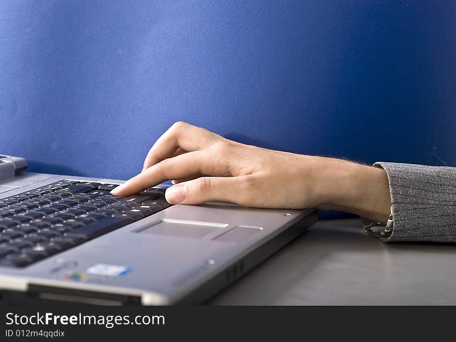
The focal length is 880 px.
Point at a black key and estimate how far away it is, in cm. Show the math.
Pixel: (98, 228)
Endpoints: (64, 235), (129, 220)
Size in the image = sqrt((129 - 64)**2 + (235 - 220)**2) = 67 px
Real size ~ 5.2 cm
Depth = focal length * real size / size in the image = 880 * 5.2 / 67 = 68.3 cm
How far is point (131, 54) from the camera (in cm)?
93.0
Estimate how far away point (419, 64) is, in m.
0.891
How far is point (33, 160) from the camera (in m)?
0.977
